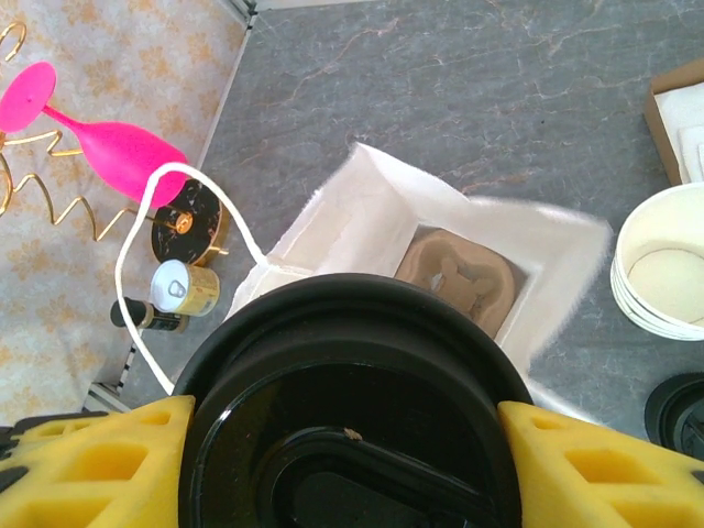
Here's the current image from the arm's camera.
Please report how much more distance separates the camera from the spot at pixel <685, 388> than from the spot at pixel <239, 464>. Reply in plain English. Answer: Relative to the camera, the spot at pixel <685, 388> is deeper than the spot at pixel <239, 464> by 0.238 m.
In this photo, does the spot at pixel <424, 147> lie less than 0.4 m from the point the shot was taken from? (yes/no) Answer: No.
the depth at the spot at pixel <118, 206>? Reply in plain English. Answer: The spot at pixel <118, 206> lies at roughly 0.696 m from the camera.
Looking at this photo, what's the depth of the spot at pixel <611, 37>? Reply in plain English. Answer: Judging by eye, the spot at pixel <611, 37> is 0.472 m from the camera.
What's the distance from my viewpoint to the spot at pixel <213, 24>? Reply in plain English. Answer: The camera is separated from the spot at pixel <213, 24> by 0.770 m.
Say whether the spot at pixel <44, 73> is located less than 0.72 m from the camera that shot this. (yes/no) Answer: Yes.
